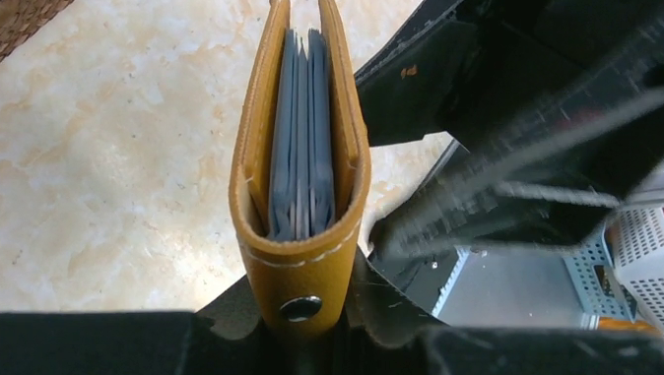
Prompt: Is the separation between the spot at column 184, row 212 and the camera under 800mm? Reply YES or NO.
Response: YES.

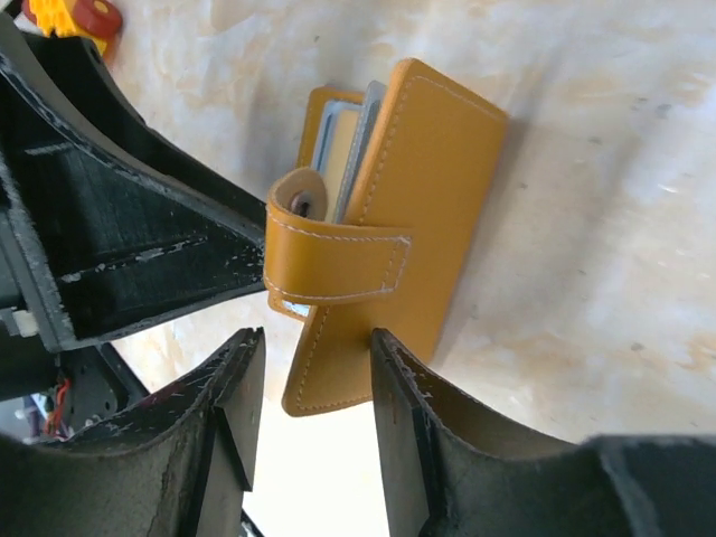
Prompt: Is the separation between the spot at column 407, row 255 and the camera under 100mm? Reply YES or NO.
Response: NO.

